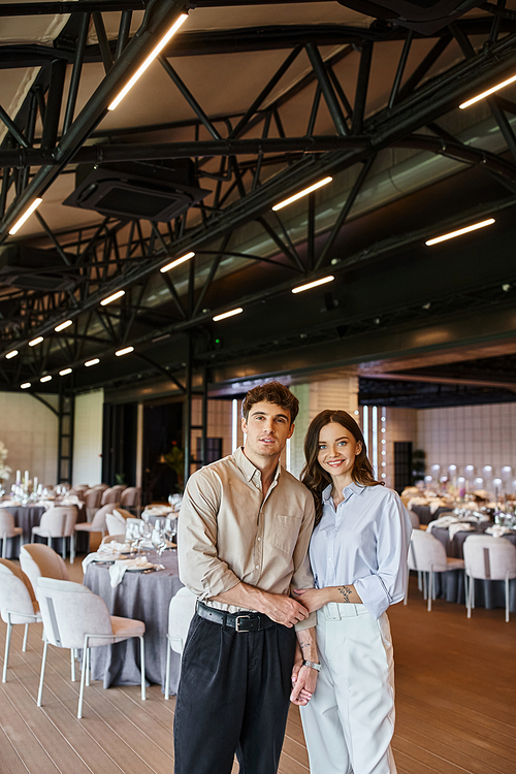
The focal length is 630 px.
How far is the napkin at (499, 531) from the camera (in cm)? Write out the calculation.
Edges: (485, 531), (513, 530)
Real size: about 33.3 cm
Apparent size = sqrt((513 - 485)^2 + (531 - 530)^2) = 28 px
Distance = focal length * real size / apparent size = 630 * 33.3 / 28 = 749.2 cm
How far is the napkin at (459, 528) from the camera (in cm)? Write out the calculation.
Edges: (450, 540), (474, 527)
Real size: about 35.5 cm
Apparent size = sqrt((474 - 450)^2 + (540 - 527)^2) = 27 px
Distance = focal length * real size / apparent size = 630 * 35.5 / 27 = 828.3 cm
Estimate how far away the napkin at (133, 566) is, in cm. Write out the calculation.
Edges: (111, 585), (152, 563)
Real size: about 37.3 cm
Apparent size = sqrt((152 - 111)^2 + (585 - 563)^2) = 47 px
Distance = focal length * real size / apparent size = 630 * 37.3 / 47 = 500.0 cm
